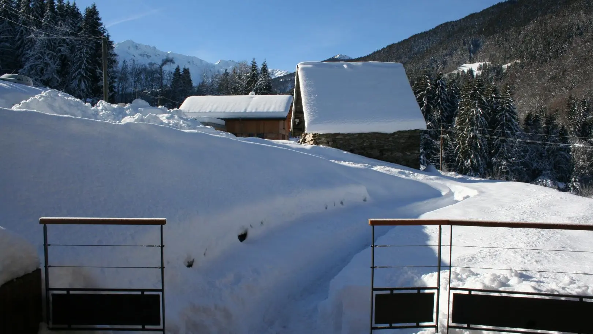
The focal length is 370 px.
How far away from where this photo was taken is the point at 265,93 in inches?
1834

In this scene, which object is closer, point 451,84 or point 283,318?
point 283,318

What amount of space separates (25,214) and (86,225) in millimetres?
574

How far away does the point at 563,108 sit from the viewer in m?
57.1

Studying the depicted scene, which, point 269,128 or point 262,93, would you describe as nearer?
point 269,128

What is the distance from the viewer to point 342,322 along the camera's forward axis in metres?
4.33

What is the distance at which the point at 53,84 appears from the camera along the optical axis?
34.8 metres

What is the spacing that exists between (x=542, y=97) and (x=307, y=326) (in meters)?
77.2

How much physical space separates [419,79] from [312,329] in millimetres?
40118

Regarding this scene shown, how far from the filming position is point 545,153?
38.8m

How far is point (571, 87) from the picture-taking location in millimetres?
65688

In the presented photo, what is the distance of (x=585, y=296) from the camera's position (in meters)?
2.96

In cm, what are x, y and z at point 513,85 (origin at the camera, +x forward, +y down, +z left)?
(7444, -1644, -4360)

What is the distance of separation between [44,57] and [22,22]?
19.4 feet

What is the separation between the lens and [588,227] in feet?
10.1

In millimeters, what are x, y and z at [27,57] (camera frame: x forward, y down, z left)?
(34406, -10220, 25056)

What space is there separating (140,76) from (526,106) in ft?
246

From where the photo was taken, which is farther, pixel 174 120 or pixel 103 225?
pixel 174 120

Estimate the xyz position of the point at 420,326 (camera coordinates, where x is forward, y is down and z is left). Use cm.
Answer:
(330, 142, -110)

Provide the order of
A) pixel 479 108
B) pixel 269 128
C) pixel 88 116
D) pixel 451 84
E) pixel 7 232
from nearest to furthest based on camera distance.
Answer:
1. pixel 7 232
2. pixel 88 116
3. pixel 269 128
4. pixel 479 108
5. pixel 451 84

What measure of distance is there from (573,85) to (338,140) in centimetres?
7058

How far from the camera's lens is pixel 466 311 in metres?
3.21

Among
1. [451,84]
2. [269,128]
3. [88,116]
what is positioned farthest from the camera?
[451,84]
